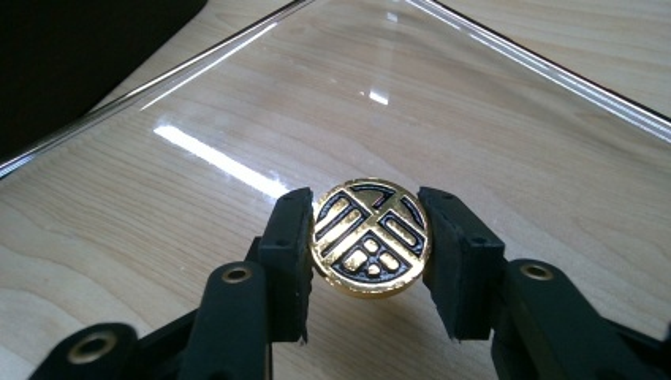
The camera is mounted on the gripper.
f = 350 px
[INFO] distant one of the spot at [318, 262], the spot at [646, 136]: the spot at [646, 136]
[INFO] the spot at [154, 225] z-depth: 6.0 in
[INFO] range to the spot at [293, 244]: 2.8 in
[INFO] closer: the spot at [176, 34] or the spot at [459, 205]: the spot at [459, 205]
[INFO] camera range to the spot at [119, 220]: 6.1 in
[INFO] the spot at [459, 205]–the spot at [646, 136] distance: 5.1 in
